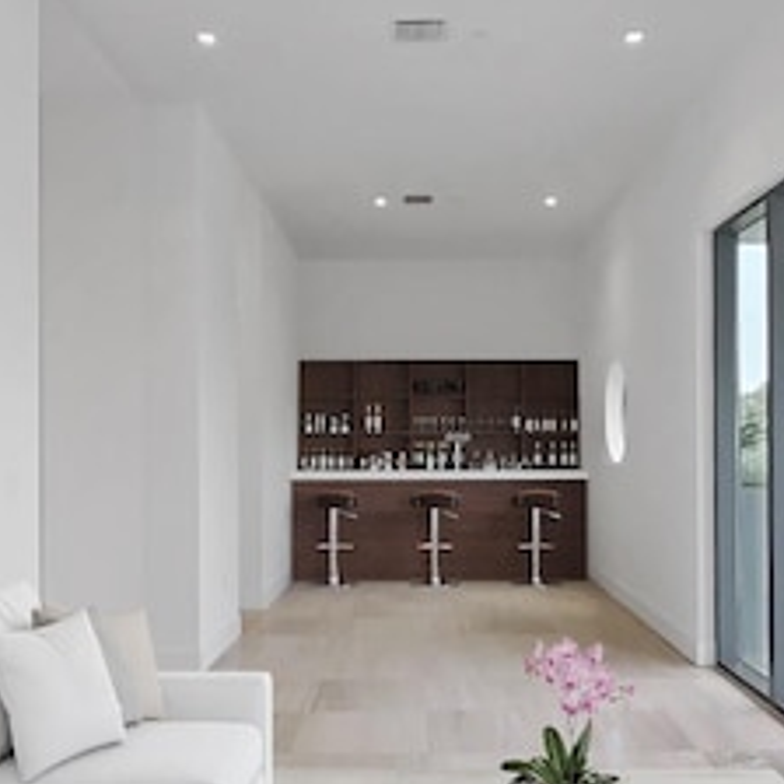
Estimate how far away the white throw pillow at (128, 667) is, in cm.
407.8
